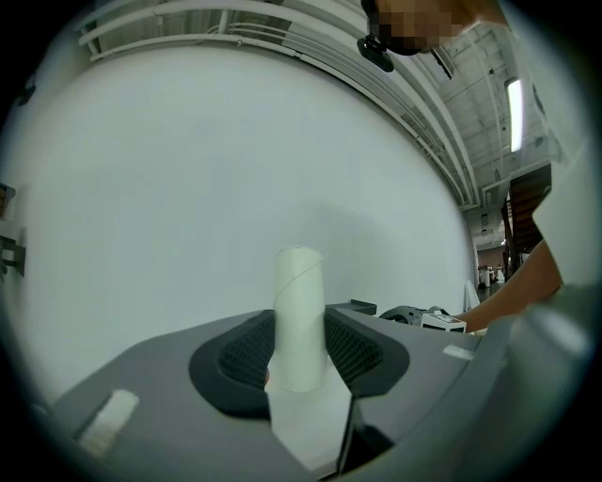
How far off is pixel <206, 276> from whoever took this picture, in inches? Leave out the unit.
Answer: 9.4
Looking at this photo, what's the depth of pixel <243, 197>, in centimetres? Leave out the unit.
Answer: 30.5
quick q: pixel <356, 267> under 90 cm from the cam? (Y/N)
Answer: Y.
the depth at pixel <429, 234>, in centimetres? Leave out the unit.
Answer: 74.6
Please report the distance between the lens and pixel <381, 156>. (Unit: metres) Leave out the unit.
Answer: 0.675
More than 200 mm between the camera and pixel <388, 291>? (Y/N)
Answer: Y.
